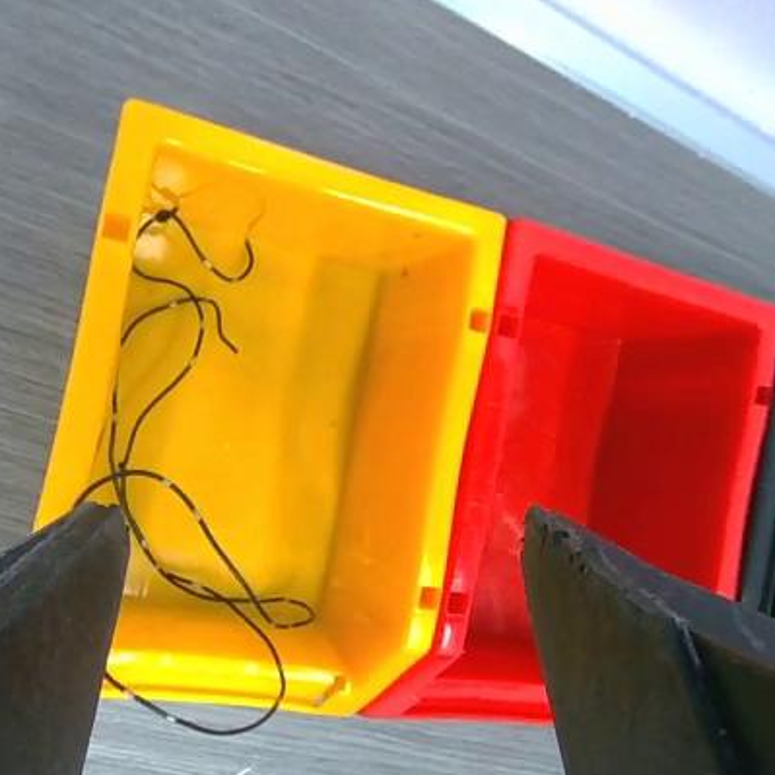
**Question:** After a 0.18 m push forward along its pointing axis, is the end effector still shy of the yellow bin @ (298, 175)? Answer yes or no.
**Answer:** no

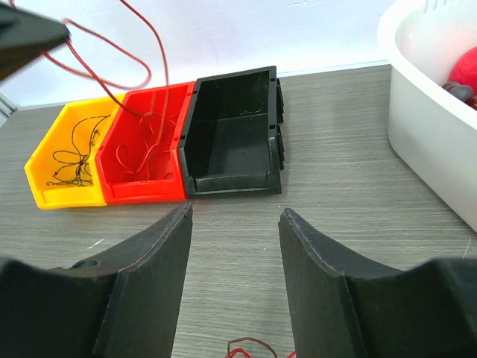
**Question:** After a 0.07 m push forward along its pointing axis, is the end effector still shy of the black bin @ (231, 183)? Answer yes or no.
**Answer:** yes

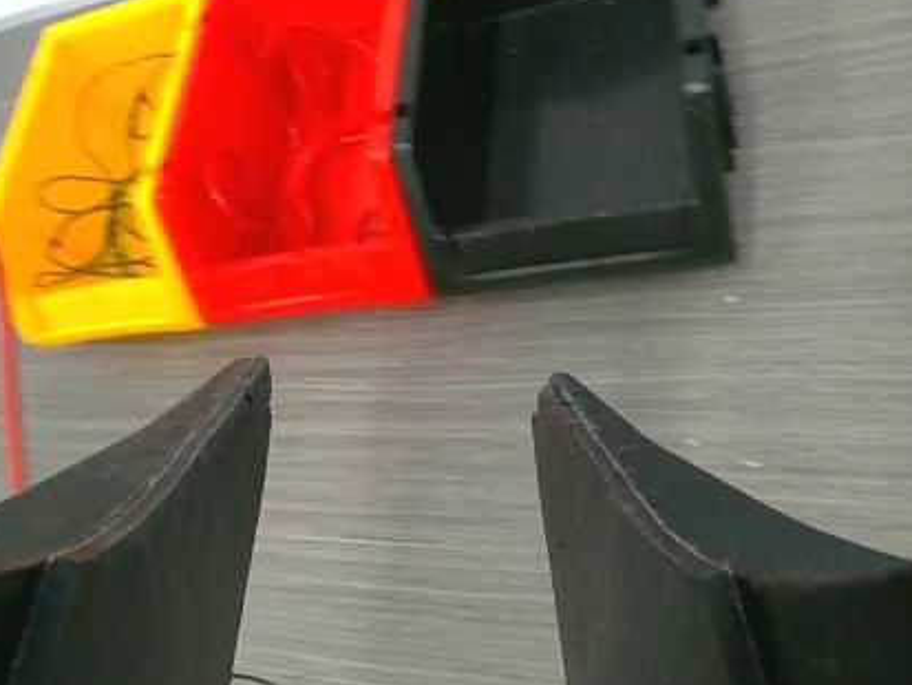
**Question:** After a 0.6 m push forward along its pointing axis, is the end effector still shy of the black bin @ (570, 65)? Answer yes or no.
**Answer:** no

